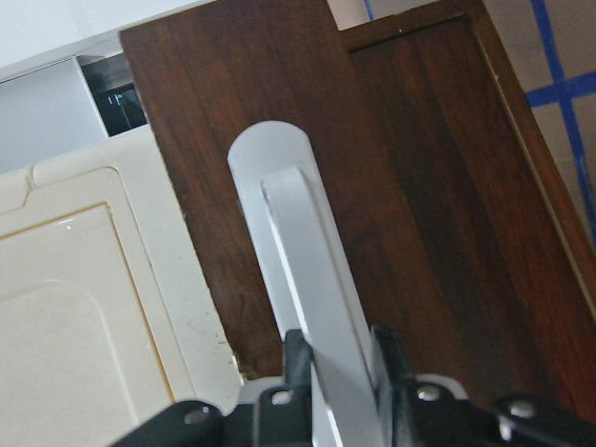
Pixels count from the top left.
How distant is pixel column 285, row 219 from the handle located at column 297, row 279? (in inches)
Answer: 0.7 inches.
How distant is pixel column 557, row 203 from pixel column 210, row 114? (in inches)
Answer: 8.2 inches.
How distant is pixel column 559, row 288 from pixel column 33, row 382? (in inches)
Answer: 11.5 inches.
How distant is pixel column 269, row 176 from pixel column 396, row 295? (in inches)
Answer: 2.8 inches.
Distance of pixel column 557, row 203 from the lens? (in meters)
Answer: 0.279 meters.
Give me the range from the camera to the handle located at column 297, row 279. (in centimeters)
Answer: 14.4 centimeters.
